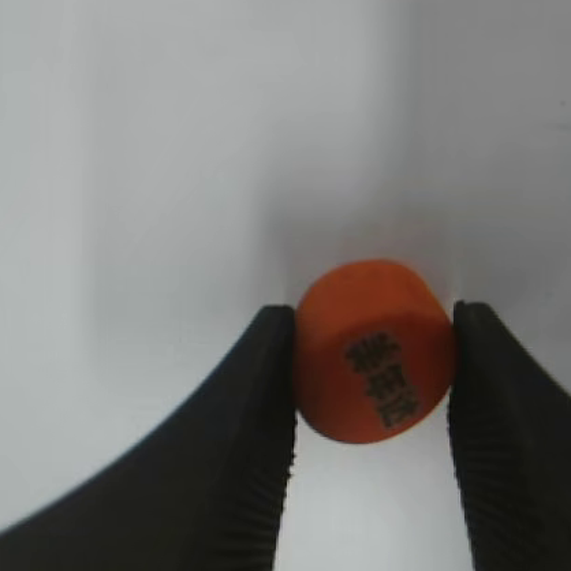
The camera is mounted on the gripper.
1. Let me know whether the orange cap exceeds 60 mm in width.
No.
